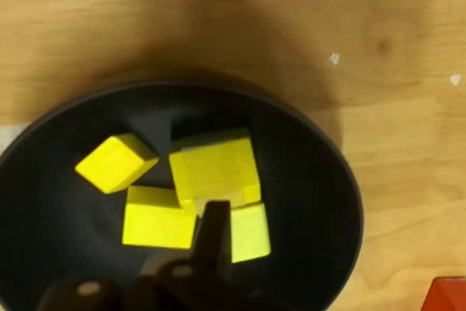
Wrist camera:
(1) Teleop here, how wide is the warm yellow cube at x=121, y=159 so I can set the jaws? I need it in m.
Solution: About 0.031 metres.
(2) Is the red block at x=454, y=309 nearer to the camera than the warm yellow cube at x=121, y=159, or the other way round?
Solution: The warm yellow cube.
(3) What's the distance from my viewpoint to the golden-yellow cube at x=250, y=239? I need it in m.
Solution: About 0.272 metres.
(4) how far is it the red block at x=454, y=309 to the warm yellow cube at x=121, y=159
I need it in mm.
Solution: About 240 millimetres.
